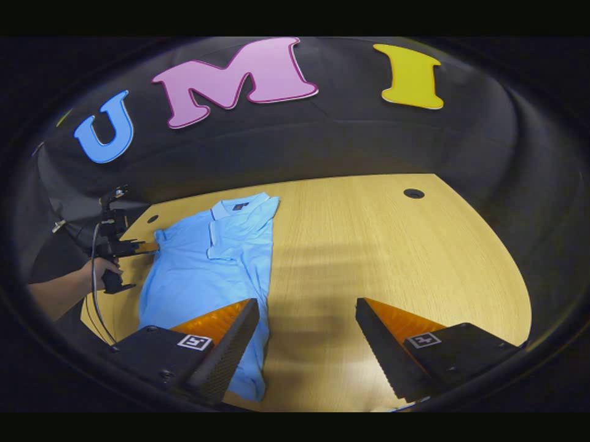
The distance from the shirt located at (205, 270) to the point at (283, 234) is nineteen centimetres.
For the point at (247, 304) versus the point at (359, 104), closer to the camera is the point at (247, 304).
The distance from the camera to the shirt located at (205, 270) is thirty-six centimetres.
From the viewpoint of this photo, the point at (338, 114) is forty centimetres away.
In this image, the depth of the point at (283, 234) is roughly forty-two centimetres.
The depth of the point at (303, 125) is forty-three centimetres.
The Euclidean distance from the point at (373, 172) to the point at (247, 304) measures fifty-six centimetres.
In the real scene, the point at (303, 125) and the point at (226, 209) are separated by thirty-three centimetres, point to point.
